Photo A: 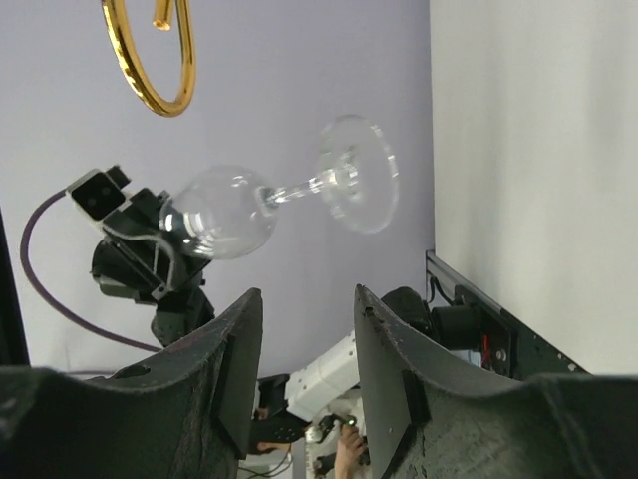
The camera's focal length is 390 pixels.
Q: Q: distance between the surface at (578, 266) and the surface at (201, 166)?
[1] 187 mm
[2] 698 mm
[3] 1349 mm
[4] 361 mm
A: 2
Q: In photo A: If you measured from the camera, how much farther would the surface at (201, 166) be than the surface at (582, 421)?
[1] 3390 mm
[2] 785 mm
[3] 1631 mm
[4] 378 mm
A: 2
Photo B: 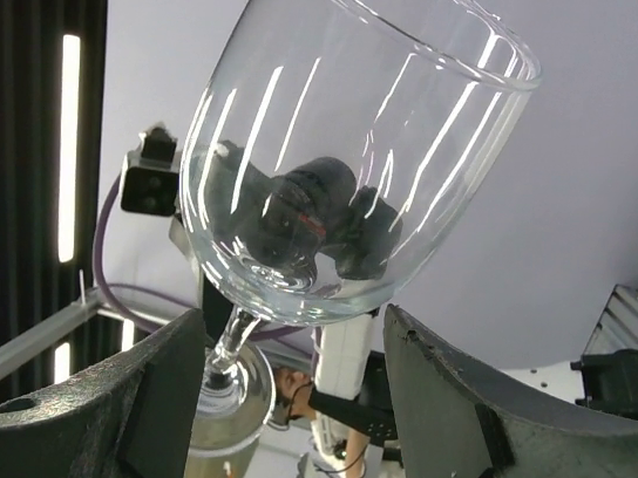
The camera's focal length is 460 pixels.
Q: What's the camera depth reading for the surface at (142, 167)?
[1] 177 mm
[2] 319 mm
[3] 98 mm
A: 2
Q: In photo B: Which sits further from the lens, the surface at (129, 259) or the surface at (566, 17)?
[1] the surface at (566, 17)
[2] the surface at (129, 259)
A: 2
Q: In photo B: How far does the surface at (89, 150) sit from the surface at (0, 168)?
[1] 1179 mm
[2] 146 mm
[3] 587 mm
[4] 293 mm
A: 3
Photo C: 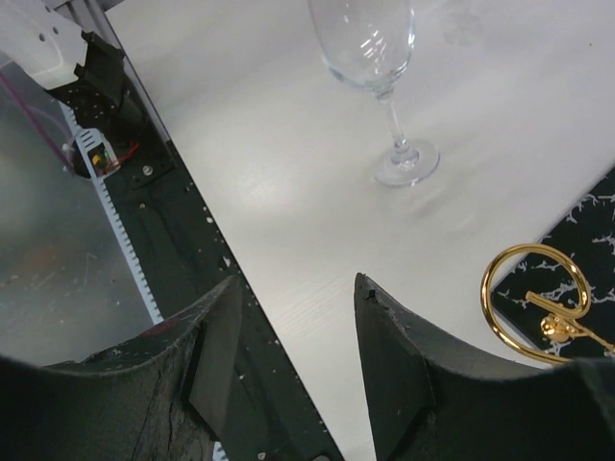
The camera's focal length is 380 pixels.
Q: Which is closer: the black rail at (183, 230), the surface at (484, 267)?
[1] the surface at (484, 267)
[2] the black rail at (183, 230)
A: 1
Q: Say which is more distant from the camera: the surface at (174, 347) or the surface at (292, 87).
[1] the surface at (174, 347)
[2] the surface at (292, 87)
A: 2
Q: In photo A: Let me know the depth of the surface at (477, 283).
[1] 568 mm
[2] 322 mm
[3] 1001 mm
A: 1
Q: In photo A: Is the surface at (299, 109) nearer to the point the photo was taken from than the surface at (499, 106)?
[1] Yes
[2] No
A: 2
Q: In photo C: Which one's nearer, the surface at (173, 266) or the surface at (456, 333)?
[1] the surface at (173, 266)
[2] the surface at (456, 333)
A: 2
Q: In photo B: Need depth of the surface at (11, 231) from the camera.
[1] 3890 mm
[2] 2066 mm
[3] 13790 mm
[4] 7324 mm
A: 2
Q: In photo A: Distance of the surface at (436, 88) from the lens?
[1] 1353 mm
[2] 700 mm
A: 2
